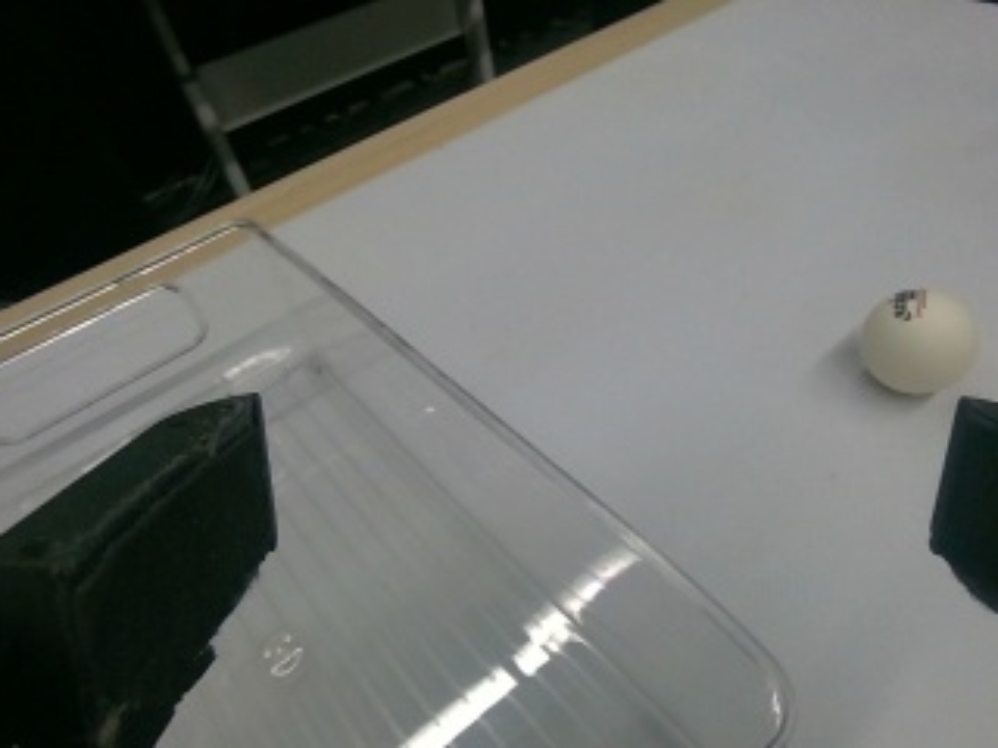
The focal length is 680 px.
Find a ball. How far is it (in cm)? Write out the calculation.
Position in the image: (921, 341)
Edge pixels: (894, 293), (942, 388)
Size in the image = √((942 − 894)² + (388 − 293)²) = 106 px
Real size ≈ 3.9 cm
Depth = focal length × real size ÷ size in the image = 680 × 3.9 ÷ 106 = 25.0 cm
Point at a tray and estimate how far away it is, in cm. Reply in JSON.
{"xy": [397, 515], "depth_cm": 26.1}
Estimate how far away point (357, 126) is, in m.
1.910
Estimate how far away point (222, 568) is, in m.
0.074
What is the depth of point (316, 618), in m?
0.236
